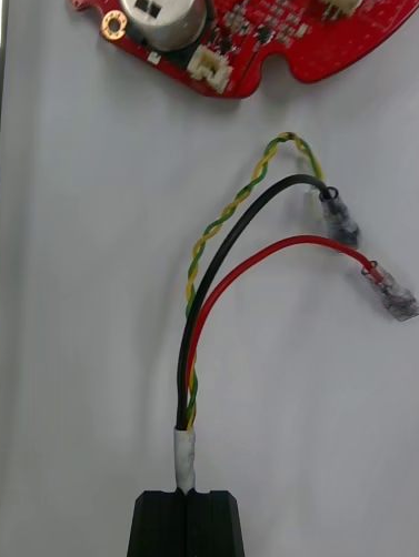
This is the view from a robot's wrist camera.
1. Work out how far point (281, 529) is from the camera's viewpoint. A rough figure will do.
151 millimetres
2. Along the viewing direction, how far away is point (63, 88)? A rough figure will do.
111 millimetres
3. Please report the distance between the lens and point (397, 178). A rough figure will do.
120 millimetres
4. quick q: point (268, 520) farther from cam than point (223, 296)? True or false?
true
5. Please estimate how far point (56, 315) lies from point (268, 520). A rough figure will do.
101 millimetres
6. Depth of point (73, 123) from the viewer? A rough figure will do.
114 millimetres
